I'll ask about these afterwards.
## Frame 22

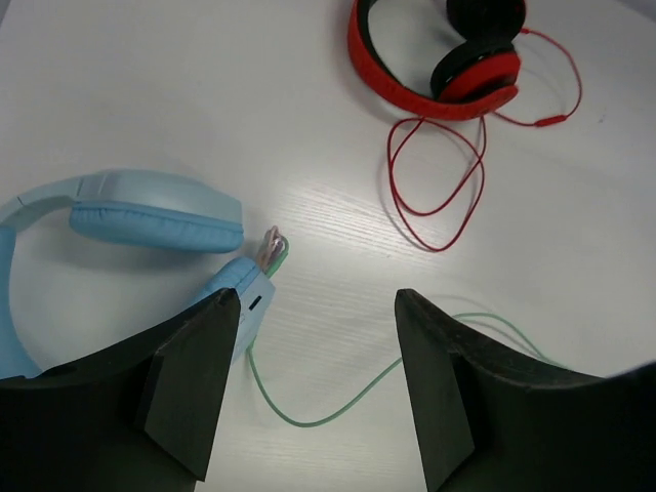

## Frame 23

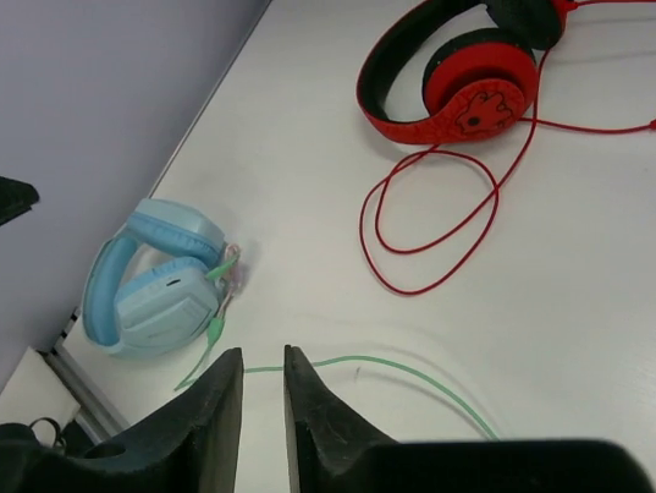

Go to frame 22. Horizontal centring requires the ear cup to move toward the left.
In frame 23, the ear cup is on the right.
